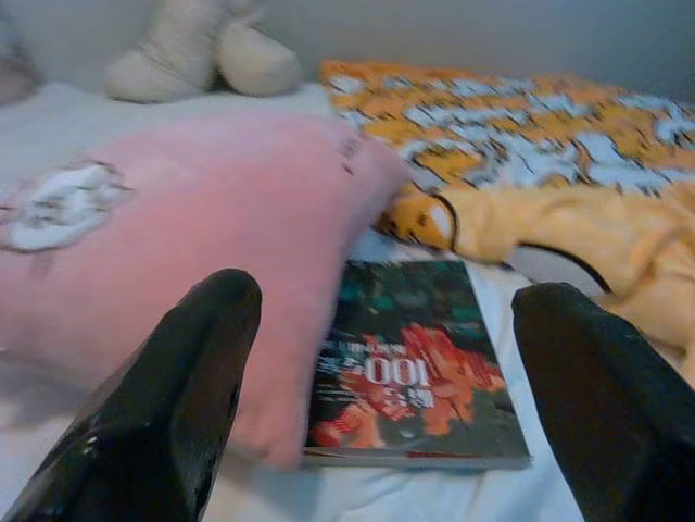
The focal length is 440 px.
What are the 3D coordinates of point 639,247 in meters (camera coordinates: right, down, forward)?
(0.231, -0.012, 0.355)

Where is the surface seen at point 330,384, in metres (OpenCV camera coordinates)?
(-0.013, 0.082, 0.301)

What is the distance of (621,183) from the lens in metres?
0.588

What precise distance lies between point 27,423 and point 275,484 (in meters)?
0.169

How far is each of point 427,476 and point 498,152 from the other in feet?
1.802

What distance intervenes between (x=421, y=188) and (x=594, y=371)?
51.2 centimetres

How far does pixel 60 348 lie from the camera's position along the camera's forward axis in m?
0.234

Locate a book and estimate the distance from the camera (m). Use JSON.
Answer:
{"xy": [407, 364], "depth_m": 0.317}

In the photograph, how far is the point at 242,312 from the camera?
3.69 inches

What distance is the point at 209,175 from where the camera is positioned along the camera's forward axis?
30.0 centimetres

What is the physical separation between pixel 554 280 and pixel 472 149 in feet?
1.204

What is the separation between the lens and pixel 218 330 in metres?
0.077

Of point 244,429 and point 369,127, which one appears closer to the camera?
point 244,429

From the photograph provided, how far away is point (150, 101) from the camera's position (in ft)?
3.351

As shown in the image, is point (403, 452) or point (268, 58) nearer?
point (403, 452)

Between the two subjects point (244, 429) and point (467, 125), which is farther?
point (467, 125)

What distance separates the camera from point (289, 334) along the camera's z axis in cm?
24.9

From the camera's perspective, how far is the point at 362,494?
0.257 metres
